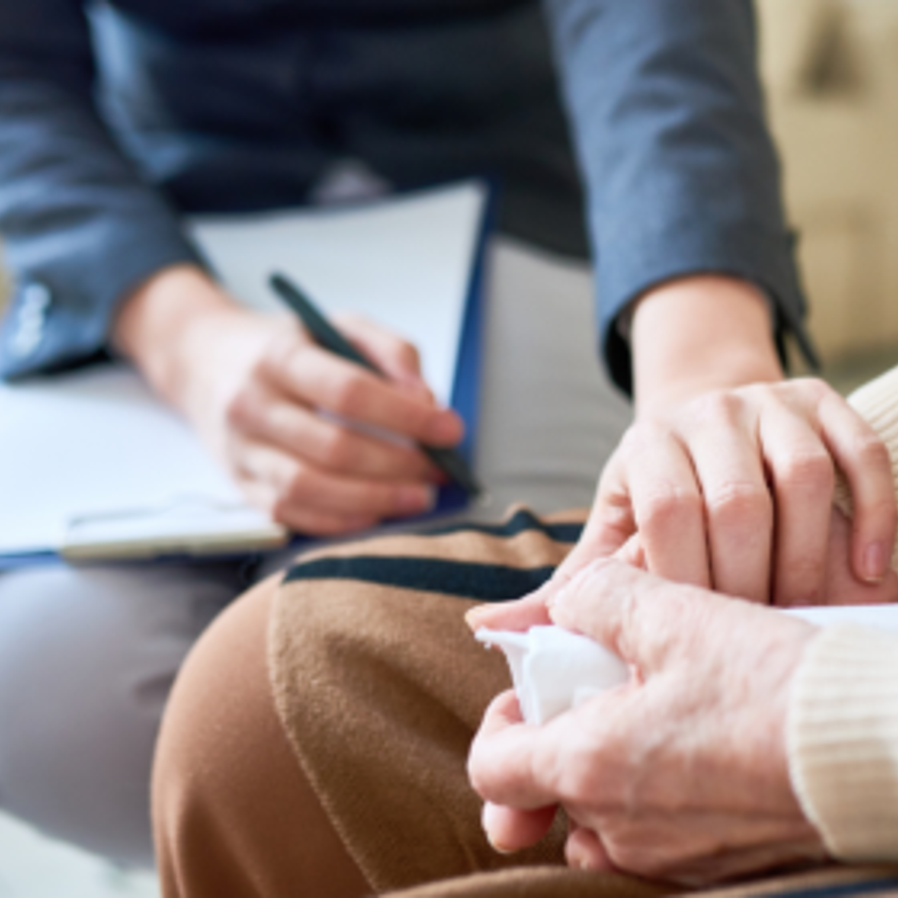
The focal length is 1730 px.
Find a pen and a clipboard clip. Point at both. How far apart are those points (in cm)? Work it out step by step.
Pen: at (357, 357), depth: about 76.1 cm
Clipboard clip: at (171, 530), depth: about 73.1 cm
Offset in the image plane: about 10.4 cm
Depth offset = 76.1 - 73.1 = 3.0 cm
Total distance = sqrt(offset in the image plane^2 + depth offset^2) = sqrt(10.4^2 + 3.0^2) = 10.8 cm
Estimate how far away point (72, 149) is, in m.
0.900
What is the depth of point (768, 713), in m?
0.475
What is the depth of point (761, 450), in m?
0.566
